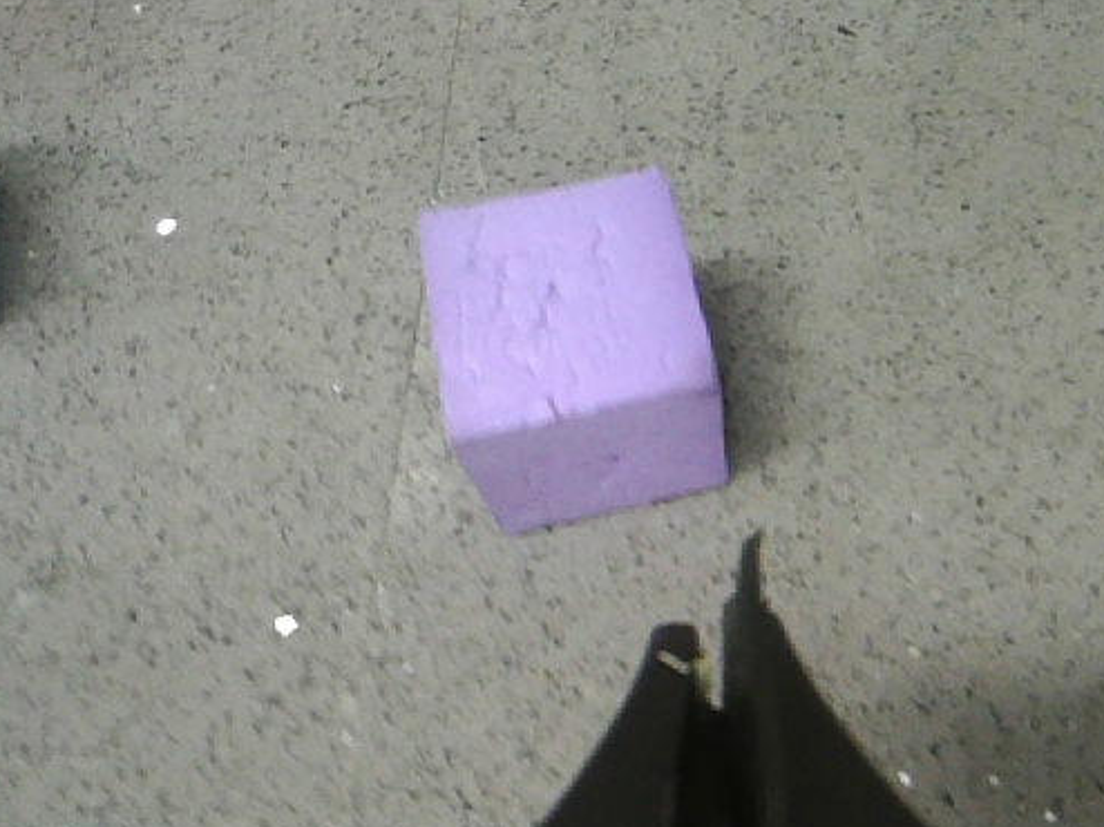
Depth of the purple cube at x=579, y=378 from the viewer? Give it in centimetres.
23.2
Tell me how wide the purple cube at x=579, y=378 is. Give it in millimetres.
57
